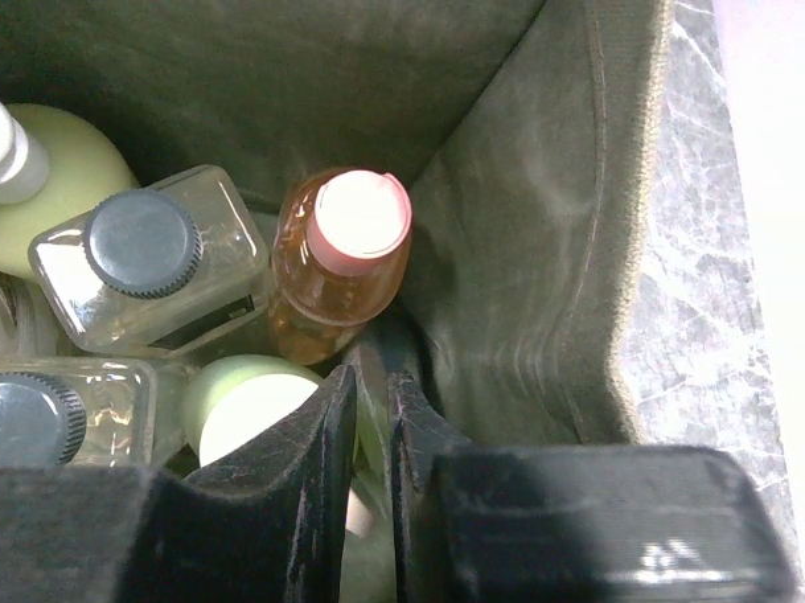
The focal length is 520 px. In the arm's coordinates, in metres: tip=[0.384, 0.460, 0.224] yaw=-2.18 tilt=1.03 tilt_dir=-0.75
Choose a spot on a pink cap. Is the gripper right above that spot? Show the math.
Pink cap: at (360, 221)
Where the gripper would land: (313, 376)
Error right in the picture ≈ -0.005 m, ignoring height (the point only appears right of the landing spot because of the viewpoint)
Error up in the picture ≈ 0.046 m
Picture right, in the arm's axes = (cos(yaw), sin(yaw)) = (cos(-2.18), sin(-2.18)) = (-0.572, -0.820)
Picture up, in the arm's axes = (-sin(yaw), cos(yaw)) = (0.820, -0.572)
Move = error right × picture right + error up × picture up = -0.005 × (-0.572, -0.820) + 0.046 × (0.820, -0.572) = (0.041, -0.022) m
New position = tip + move = (0.384, 0.460) + (0.041, -0.022) = (0.425, 0.438) m
Distance to move = √(0.041² + (-0.022)²) = 0.047 m
Lined up (within 0.02 m)? 0.047 ≥ 0.02, so no
